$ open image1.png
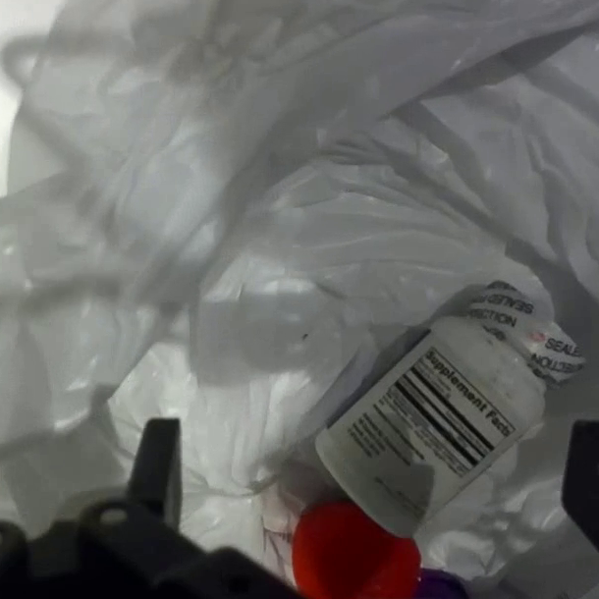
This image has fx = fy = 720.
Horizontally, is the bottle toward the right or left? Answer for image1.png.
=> Right.
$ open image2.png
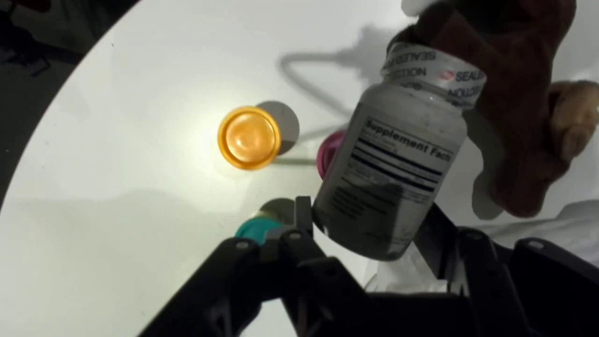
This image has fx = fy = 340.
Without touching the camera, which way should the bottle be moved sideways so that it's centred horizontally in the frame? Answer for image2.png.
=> Left.
